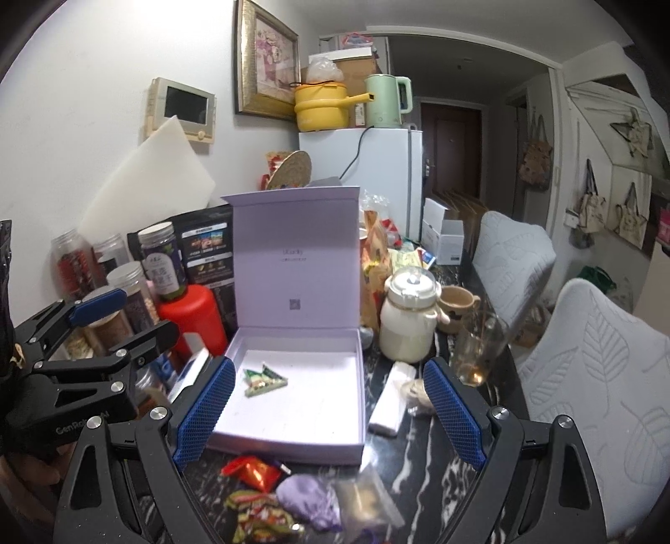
Between the open white cardboard box at (293, 435) and point (226, 155), the one that comes first in depth is the open white cardboard box at (293, 435).
The range from the camera to point (292, 251) is 17.0 inches.
The green crinkled foil snack packet at (265, 379) sits 15.6 inches from the camera.
Point (515, 191) is more remote from the camera than point (135, 304) by 78.3 inches.
